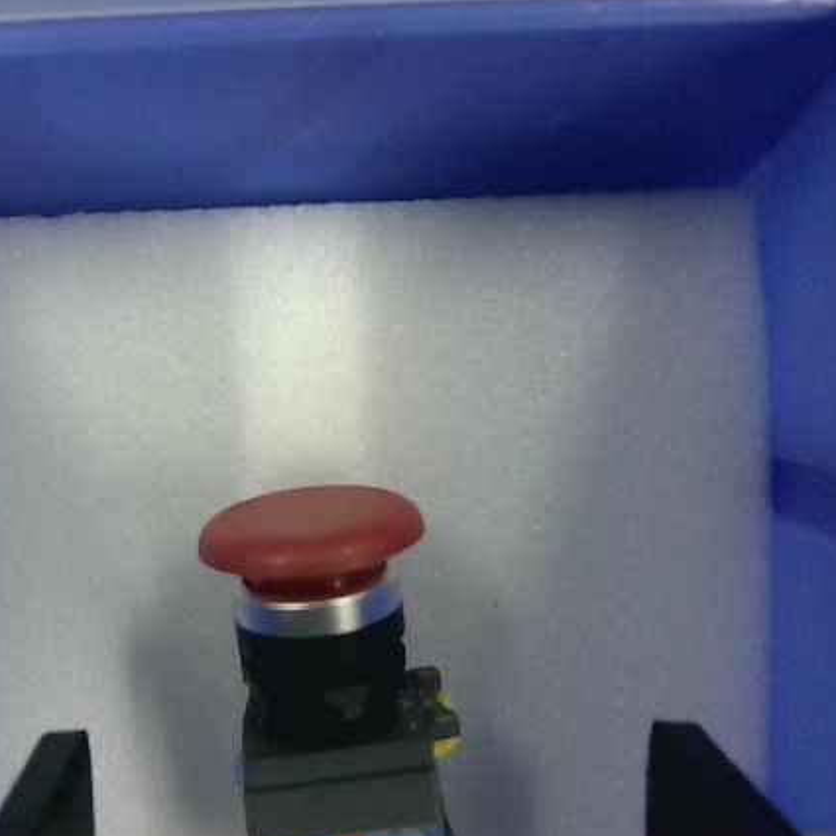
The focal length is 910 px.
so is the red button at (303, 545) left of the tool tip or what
Yes
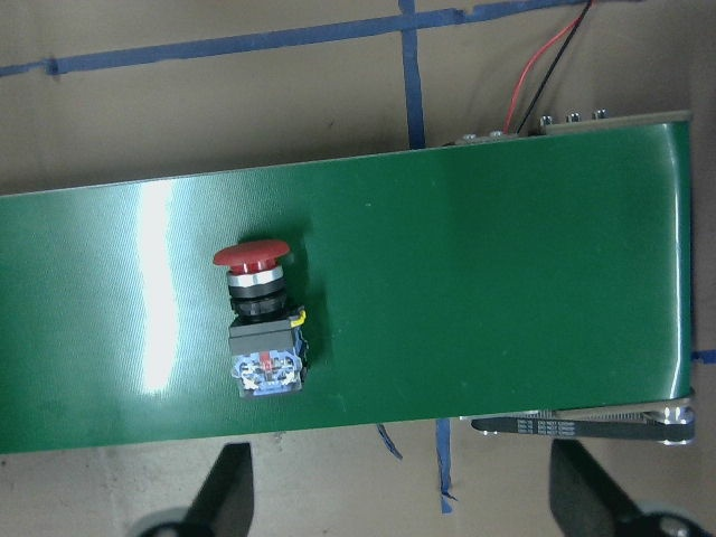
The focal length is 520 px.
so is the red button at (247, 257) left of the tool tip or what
Yes
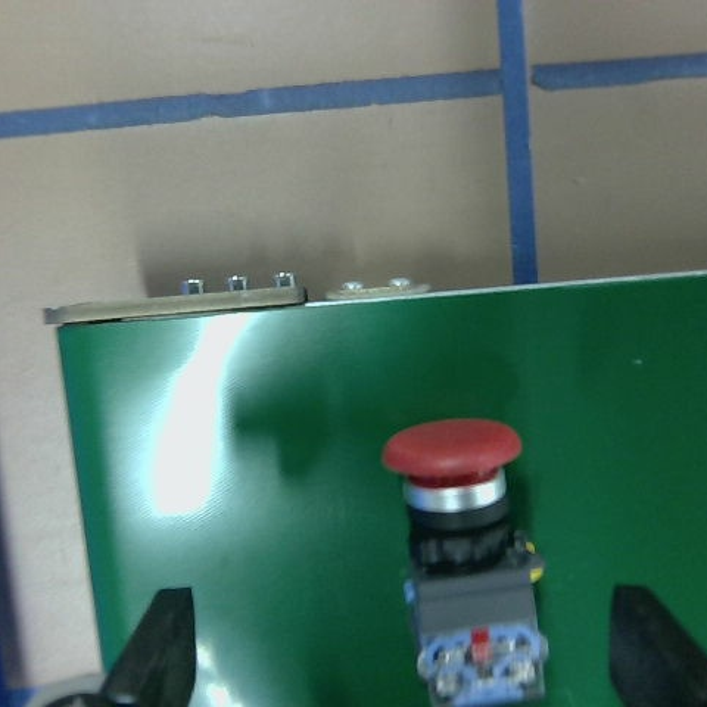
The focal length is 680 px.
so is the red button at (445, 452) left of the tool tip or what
No
